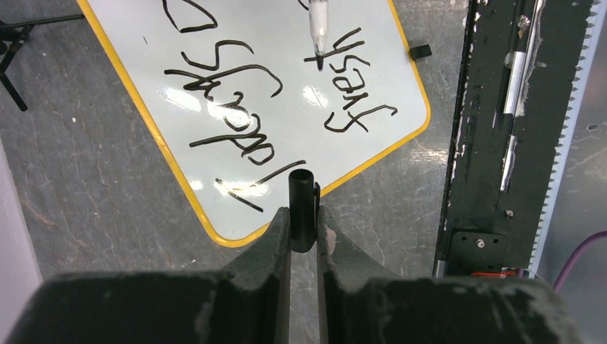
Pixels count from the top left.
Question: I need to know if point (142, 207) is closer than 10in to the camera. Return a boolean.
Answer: false

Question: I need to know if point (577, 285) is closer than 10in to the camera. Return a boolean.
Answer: false

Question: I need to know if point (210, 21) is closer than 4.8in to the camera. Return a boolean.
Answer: false

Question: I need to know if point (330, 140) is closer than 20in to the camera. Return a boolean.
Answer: true

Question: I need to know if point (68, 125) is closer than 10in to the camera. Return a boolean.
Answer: false

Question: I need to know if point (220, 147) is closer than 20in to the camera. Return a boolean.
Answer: true

